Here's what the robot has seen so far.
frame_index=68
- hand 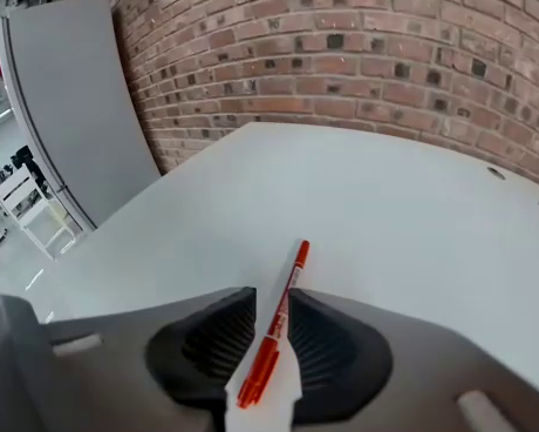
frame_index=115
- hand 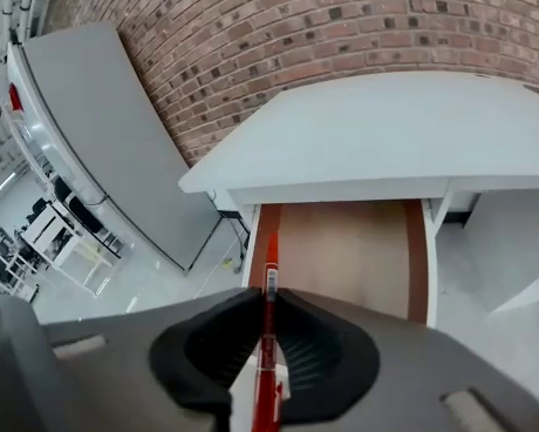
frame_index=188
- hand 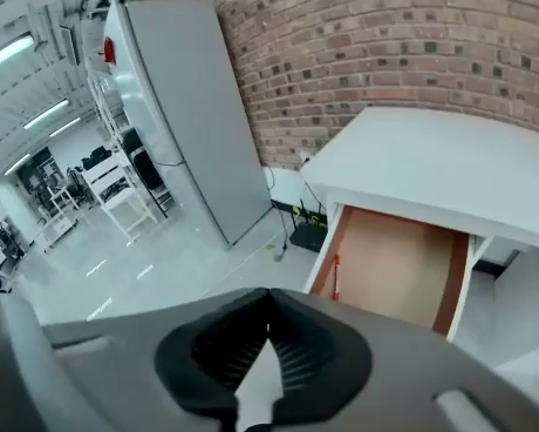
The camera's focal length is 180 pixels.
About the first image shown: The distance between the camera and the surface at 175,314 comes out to 66mm.
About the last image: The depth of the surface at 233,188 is 1128mm.
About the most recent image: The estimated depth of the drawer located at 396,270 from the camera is 358mm.
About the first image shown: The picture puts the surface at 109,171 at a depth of 713mm.
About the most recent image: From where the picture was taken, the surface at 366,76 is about 551mm away.
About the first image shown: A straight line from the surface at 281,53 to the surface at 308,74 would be 99mm long.
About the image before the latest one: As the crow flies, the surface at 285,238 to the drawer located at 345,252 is 131mm.
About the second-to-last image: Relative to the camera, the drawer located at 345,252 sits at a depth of 341mm.
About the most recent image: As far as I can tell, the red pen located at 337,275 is 398mm from the camera.
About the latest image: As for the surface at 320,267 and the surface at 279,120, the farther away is the surface at 279,120.
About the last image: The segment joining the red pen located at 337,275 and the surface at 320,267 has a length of 82mm.
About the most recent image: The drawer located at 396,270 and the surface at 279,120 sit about 972mm from each other.
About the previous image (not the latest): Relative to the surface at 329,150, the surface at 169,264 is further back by 783mm.
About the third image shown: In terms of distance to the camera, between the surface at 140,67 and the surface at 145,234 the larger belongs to the surface at 145,234.
